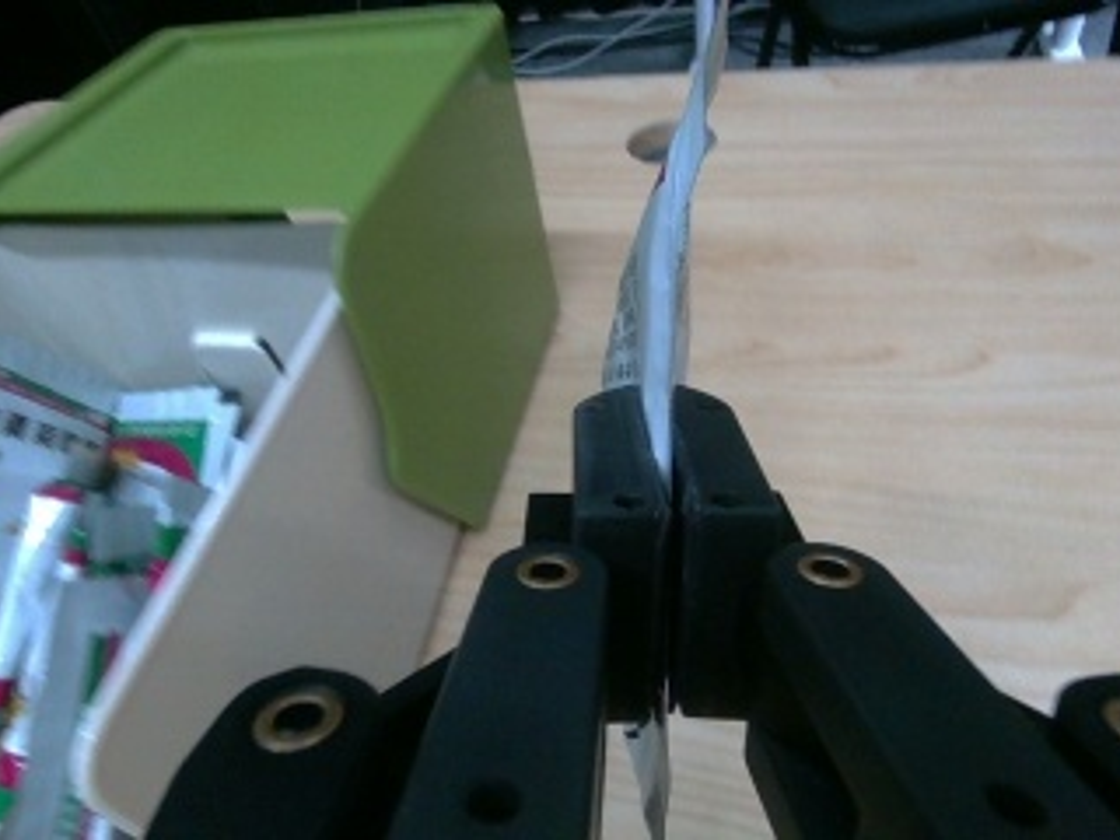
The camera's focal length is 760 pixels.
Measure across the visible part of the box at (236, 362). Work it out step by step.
Actual size ≈ 20.0 cm
Edge pixels: (54, 112), (429, 627)
Size in the image = √((429 − 54)² + (627 − 112)²) = 637 px
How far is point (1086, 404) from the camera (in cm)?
26.3
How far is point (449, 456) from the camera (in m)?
0.230
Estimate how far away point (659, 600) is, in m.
0.080
